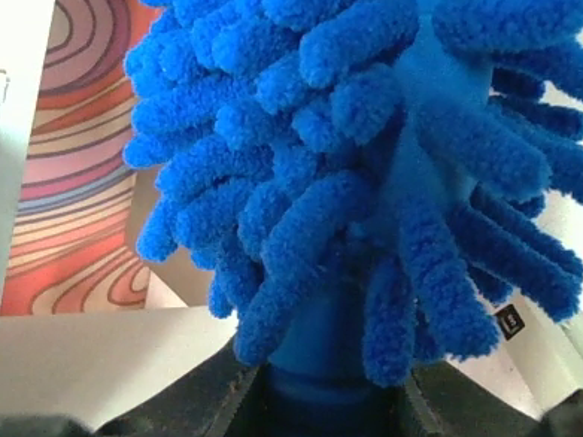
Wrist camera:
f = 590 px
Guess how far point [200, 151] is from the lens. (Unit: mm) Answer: 102 mm
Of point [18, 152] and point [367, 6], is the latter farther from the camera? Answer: no
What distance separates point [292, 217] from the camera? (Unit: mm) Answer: 89 mm
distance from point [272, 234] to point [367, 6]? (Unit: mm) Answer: 36 mm
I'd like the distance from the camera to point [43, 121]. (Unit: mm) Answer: 629 mm
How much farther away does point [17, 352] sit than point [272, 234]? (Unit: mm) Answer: 283 mm
